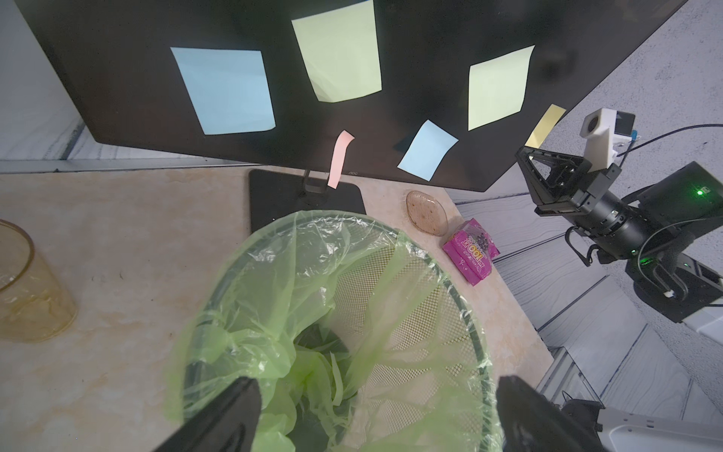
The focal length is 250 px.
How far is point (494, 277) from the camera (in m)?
0.734
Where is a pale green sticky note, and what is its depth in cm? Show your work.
Pixel: (335, 35)
Endpoints: (305, 64), (377, 44)
Apparent size = sqrt((377 - 305)^2 + (64 - 44)^2) = 75 px
Actual size ≈ 7.3 cm
Distance from the camera = focal length * actual size / apparent size = 250 * 7.3 / 75 = 24.3 cm
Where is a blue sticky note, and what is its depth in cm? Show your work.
Pixel: (224, 76)
Endpoints: (189, 94), (266, 80)
Apparent size = sqrt((266 - 189)^2 + (94 - 80)^2) = 78 px
Actual size ≈ 7.6 cm
Distance from the camera = focal length * actual size / apparent size = 250 * 7.6 / 78 = 24.4 cm
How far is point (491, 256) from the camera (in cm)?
71.1
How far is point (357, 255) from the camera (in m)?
0.253
